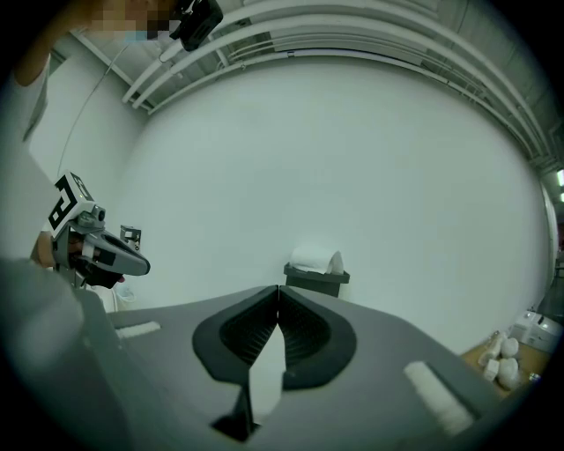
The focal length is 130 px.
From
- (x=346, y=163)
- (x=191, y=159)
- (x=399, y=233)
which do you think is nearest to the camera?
(x=399, y=233)

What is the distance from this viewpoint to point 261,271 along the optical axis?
0.41 meters

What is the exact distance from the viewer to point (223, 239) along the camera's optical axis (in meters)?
0.46

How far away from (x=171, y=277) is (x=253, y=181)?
0.58 m

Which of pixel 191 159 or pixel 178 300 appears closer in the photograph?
pixel 178 300

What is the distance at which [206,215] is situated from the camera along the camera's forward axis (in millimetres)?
501

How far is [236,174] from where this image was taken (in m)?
0.51

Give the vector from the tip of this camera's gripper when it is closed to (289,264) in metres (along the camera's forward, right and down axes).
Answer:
(0.252, 0.028, 0.065)

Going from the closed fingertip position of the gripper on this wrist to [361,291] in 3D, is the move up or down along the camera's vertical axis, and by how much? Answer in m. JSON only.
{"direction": "down", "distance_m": 0.148}

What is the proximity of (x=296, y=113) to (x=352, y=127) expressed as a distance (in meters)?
0.26

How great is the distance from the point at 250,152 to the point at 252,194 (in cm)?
19.5

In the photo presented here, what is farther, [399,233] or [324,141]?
[324,141]

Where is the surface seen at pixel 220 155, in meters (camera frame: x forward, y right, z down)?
(0.553, -0.285, -0.312)

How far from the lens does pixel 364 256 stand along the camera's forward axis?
1.138 feet

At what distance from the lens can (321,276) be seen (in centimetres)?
28.9

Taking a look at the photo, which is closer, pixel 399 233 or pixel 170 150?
pixel 399 233

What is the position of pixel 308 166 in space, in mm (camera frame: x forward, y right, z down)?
(444, 95, -198)

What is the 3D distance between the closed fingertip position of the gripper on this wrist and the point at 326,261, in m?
0.23

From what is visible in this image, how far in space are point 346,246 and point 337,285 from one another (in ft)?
0.39

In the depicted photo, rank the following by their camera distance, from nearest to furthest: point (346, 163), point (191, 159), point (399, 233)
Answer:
point (399, 233), point (346, 163), point (191, 159)

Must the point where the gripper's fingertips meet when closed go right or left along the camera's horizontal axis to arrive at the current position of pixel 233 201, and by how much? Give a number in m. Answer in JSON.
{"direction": "left", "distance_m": 0.173}

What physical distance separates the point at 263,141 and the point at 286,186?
0.25 m

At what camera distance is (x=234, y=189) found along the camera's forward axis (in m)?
0.49

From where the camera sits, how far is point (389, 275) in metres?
0.32

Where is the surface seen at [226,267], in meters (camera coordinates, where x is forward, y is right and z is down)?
(0.437, -0.194, 0.160)

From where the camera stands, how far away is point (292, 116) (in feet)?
1.67

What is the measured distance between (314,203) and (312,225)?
0.07m
